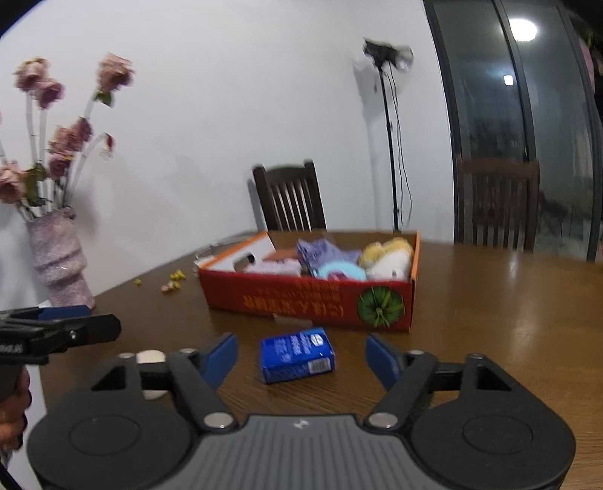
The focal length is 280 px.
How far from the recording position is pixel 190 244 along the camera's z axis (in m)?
0.828

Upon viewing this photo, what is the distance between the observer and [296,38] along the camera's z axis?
1062 mm

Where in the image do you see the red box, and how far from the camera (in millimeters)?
[309,302], 355 millimeters

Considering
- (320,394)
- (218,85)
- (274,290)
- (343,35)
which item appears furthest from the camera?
(343,35)

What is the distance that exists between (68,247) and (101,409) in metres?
0.581

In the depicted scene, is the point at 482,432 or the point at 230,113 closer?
the point at 482,432

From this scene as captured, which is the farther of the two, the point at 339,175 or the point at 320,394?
the point at 339,175

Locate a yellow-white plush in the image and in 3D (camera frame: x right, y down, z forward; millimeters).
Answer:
[388,256], at (134, -25, 412)

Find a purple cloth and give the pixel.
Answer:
(320, 249)

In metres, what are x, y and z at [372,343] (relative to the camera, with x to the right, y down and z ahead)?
(0.032, 0.031, 0.119)

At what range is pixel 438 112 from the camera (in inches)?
57.99

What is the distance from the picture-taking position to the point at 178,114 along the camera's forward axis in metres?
0.701

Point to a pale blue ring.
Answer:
[339, 271]

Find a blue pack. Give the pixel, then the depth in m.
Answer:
[296, 354], 0.270 m

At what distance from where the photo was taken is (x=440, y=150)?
1.576 meters

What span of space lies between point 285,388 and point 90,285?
620 mm

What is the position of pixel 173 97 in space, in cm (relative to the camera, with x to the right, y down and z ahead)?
(-39.2, -53.9, 67.1)

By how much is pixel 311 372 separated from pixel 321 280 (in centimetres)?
11.2

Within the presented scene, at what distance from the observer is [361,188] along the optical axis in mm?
1788

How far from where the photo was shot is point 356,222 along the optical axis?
5.838 ft

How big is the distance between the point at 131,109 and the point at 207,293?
60.0 cm

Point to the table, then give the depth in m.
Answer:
(490, 302), 0.341 m

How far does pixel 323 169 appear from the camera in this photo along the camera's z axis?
4.579 feet
